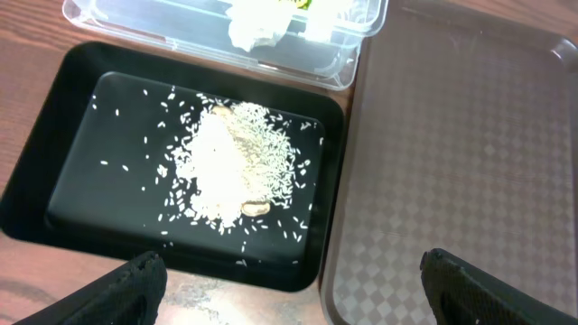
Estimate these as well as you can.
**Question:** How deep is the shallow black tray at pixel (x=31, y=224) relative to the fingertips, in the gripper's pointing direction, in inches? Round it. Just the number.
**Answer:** 5

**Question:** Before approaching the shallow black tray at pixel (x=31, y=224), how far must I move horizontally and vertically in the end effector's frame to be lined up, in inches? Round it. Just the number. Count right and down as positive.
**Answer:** [-9, 4]

